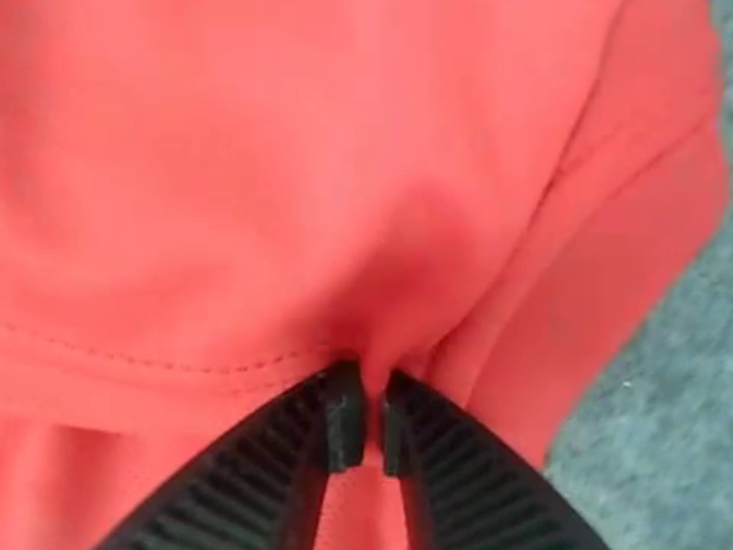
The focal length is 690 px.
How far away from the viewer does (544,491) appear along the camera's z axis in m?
0.094

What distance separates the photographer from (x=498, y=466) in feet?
0.328

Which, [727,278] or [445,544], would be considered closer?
[445,544]

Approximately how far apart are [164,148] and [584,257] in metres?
0.072

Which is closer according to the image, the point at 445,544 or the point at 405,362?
the point at 445,544

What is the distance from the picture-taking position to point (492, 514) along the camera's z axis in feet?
0.301

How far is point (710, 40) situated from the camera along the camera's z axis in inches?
4.02

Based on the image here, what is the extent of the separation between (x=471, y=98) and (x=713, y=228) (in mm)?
45

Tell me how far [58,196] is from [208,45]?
0.036m

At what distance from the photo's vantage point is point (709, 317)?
0.378 feet

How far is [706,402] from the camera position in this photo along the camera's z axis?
4.73 inches

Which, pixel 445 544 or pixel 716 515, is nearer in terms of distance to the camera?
pixel 445 544

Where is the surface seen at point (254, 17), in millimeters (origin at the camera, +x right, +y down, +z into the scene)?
(-18, -41, 111)

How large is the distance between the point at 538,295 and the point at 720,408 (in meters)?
0.041

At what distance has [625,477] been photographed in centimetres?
12.5

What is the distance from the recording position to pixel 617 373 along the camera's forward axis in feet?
0.386

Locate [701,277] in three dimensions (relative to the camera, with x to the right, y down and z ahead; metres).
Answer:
(0.056, 0.000, 0.113)

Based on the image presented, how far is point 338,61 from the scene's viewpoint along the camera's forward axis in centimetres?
11.0

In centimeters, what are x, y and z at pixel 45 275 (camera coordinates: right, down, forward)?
(-5.5, 0.0, 12.3)
